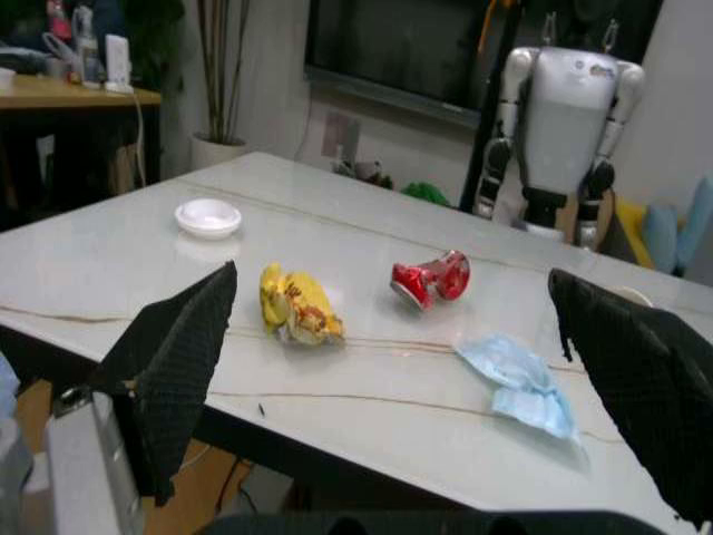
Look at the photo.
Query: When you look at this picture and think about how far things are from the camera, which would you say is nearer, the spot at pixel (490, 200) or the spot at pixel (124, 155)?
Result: the spot at pixel (490, 200)
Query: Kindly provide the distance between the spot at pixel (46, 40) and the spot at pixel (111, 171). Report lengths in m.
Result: about 0.60 meters
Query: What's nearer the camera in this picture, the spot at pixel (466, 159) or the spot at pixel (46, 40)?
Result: the spot at pixel (46, 40)
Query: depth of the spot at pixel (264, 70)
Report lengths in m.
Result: about 2.52 meters
